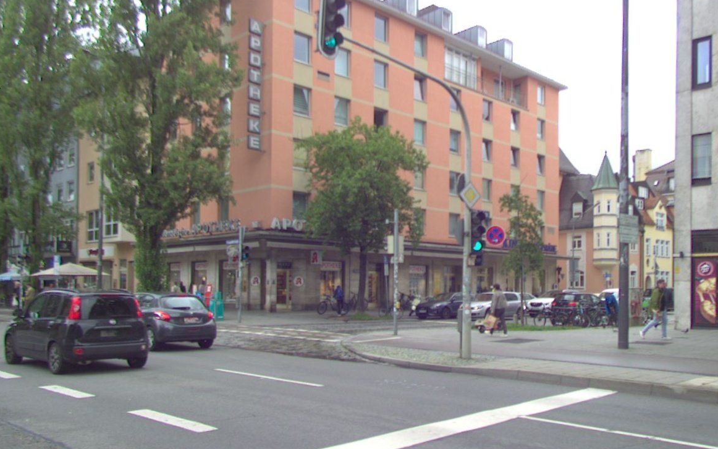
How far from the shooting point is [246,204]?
115 feet

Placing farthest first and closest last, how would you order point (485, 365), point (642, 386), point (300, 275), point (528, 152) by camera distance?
1. point (528, 152)
2. point (300, 275)
3. point (485, 365)
4. point (642, 386)

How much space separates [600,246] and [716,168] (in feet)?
126

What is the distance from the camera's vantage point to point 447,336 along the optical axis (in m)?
19.7

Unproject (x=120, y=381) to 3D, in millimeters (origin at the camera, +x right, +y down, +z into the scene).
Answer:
(-3969, 2553, 10433)

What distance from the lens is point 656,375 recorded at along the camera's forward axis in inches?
395

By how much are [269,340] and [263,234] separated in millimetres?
12722

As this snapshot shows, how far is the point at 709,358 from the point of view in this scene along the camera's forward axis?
12667 millimetres

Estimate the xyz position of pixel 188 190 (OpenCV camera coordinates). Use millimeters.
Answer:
(-8063, -1511, 30211)

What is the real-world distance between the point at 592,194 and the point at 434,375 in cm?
5220

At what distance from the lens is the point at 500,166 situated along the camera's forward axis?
4728 centimetres

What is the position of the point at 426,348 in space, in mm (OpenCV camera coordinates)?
(1736, 3092, 15560)

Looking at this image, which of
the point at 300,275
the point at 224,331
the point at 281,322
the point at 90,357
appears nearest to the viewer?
the point at 90,357

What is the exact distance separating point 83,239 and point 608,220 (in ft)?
153

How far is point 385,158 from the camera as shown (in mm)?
29209

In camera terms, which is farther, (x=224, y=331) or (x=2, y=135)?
(x=2, y=135)

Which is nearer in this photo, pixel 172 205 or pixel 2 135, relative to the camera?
pixel 172 205

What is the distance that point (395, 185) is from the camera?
27.4 metres

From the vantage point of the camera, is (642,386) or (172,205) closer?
(642,386)

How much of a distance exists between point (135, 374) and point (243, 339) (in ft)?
27.0

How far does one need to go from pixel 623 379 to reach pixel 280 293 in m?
31.5

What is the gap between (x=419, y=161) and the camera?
30195 millimetres

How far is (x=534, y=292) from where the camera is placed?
52587mm
